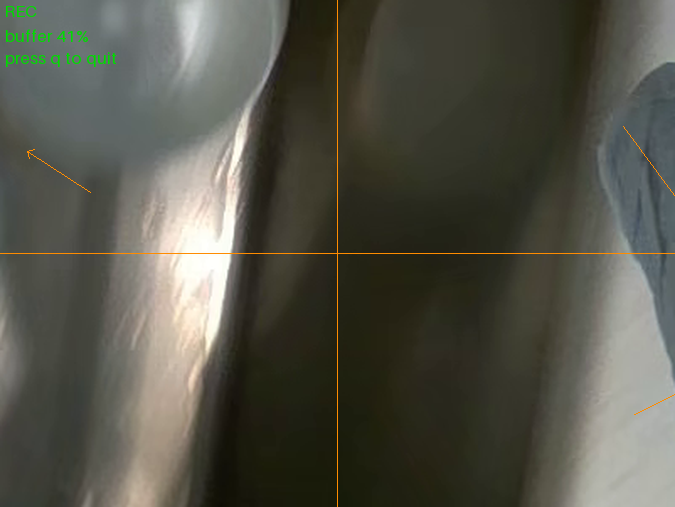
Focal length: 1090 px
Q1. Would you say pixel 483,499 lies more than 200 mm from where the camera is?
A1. Yes

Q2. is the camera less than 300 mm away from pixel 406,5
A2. No

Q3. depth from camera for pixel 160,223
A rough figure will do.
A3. About 474 mm

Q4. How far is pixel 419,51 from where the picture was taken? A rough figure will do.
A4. About 400 mm

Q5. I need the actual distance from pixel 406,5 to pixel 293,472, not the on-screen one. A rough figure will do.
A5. About 198 mm

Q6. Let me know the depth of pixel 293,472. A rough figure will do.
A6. About 466 mm

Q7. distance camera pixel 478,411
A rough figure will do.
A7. About 365 mm

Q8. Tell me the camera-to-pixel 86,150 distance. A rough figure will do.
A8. About 424 mm

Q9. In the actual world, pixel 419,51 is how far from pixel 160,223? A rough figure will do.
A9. About 144 mm

